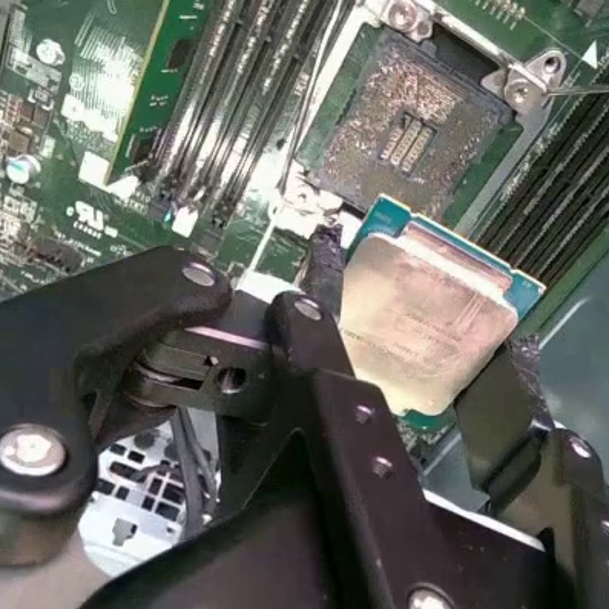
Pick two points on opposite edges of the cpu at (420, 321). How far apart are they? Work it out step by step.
Physical size ≈ 4.1 cm
Opposite edges: (343, 277), (488, 360)
Size in pixels = √((488 - 343)² + (360 - 277)²) = 167 px
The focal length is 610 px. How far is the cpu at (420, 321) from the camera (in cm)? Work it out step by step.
Depth = focal length × physical size / size in pixels = 610 × 4.1 / 167 = 15.0 cm
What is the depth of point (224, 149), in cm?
25.7
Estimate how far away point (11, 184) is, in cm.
27.1
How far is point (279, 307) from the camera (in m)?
0.109
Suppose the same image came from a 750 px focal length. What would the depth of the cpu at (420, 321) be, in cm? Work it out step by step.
Depth = focal length × physical size / size in pixels = 750 × 4.1 / 167 = 18.4 cm
